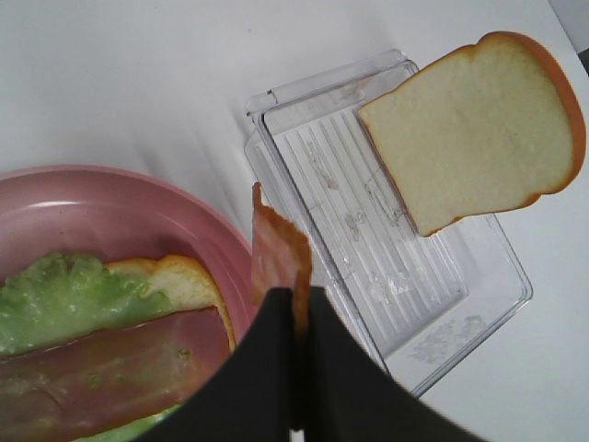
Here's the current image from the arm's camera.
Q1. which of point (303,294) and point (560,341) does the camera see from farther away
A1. point (560,341)

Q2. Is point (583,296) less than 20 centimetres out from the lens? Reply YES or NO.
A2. NO

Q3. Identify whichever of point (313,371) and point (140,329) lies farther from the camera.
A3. point (140,329)

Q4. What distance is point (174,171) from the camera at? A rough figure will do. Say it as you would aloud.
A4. twenty-eight centimetres

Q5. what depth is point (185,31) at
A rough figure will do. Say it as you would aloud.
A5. thirty-one centimetres

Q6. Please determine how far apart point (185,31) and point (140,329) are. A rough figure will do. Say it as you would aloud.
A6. twenty centimetres

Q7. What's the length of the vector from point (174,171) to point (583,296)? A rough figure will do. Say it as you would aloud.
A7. thirty-seven centimetres

